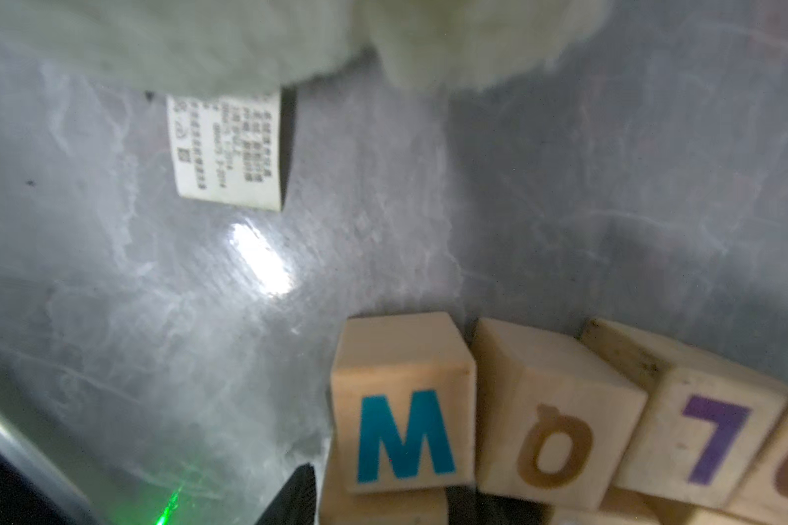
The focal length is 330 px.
lateral/vertical alignment correction for the teal-M cube seen at 404,405
Answer in inches.
Answer:
0.0 inches right, 1.5 inches up
